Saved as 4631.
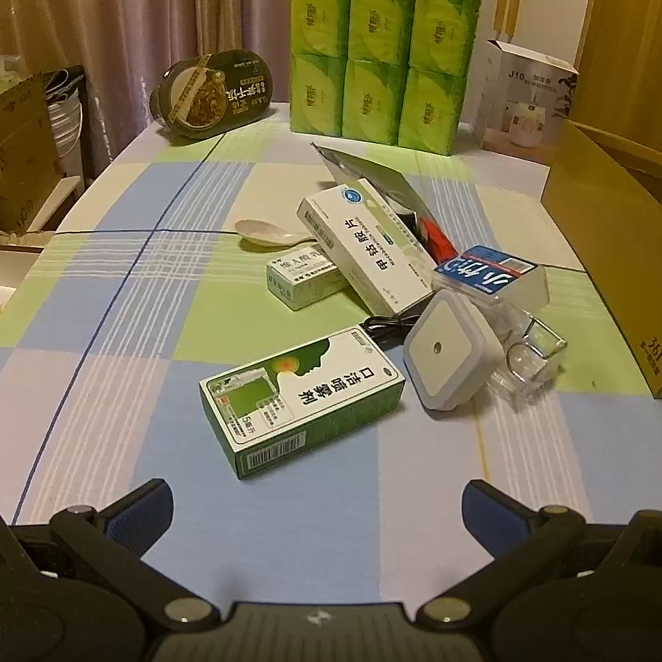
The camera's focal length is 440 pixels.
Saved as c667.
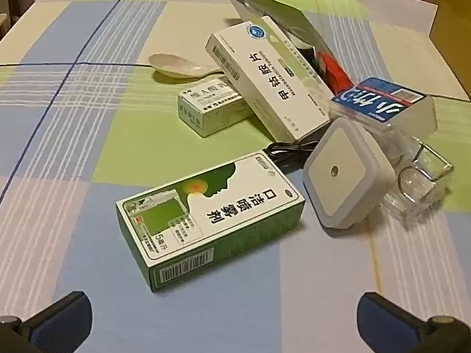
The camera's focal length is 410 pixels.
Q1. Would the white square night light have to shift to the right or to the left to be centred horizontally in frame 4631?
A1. left

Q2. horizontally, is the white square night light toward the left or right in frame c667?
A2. right

